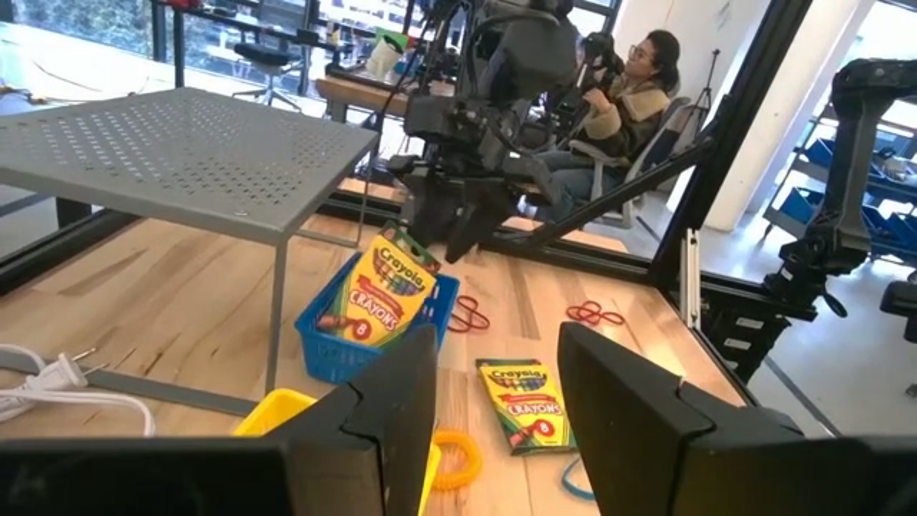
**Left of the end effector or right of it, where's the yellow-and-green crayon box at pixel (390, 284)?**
Left

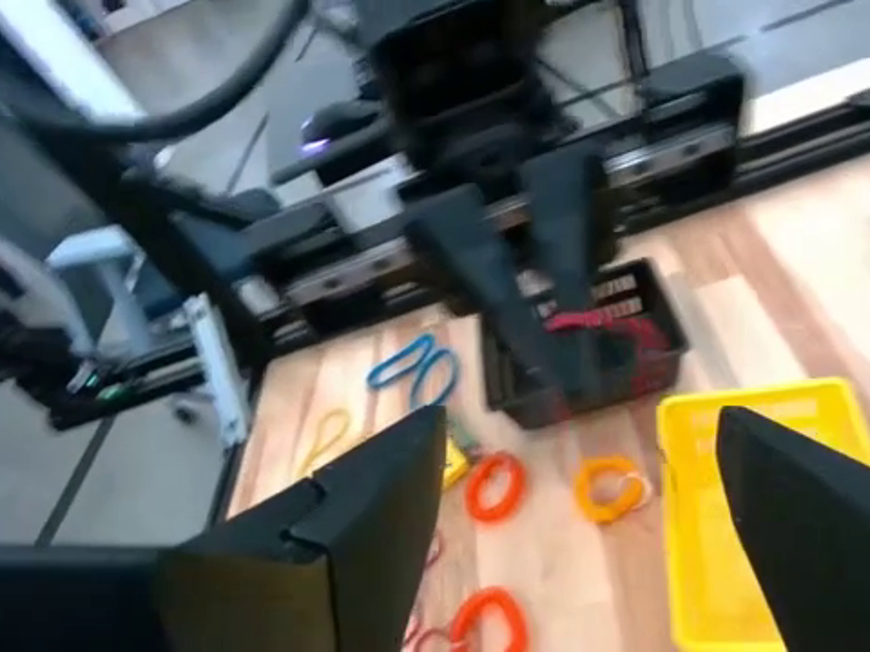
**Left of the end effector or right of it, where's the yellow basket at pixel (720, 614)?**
Right

